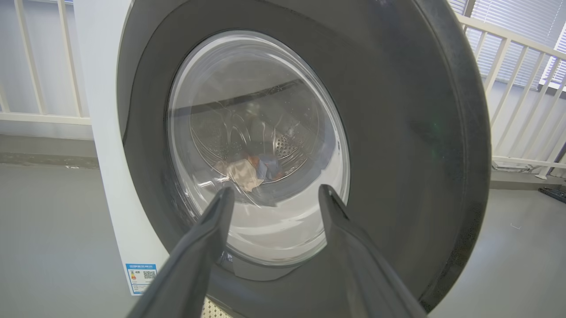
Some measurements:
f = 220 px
(1) How long would a straight line from the point at <370, 177> to the point at <456, 55> be in m? Format: JSON
Solution: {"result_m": 0.097}
(2) How much distance separates the camera from the point at <370, 177> in m? Format: JSON
Solution: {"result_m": 0.172}
(3) Along the viewing direction, how far away is the point at <102, 252> in m? Format: JSON
Solution: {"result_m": 0.605}
(4) Q: distance between the point at <102, 252> and the point at <105, 166> in m? Format: JSON
Solution: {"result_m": 0.412}
(5) Which object lies further away from the lens, the point at <114, 105> or the point at <108, 266>? Format: JSON
Solution: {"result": "point at <108, 266>"}
(6) Where along the depth axis is the point at <106, 160>, counting from the camera in m? Format: JSON
Solution: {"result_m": 0.370}
(7) In this photo, does the point at <105, 166> lie less than 0.23 m from the point the shot was taken from? Format: JSON
Solution: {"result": false}
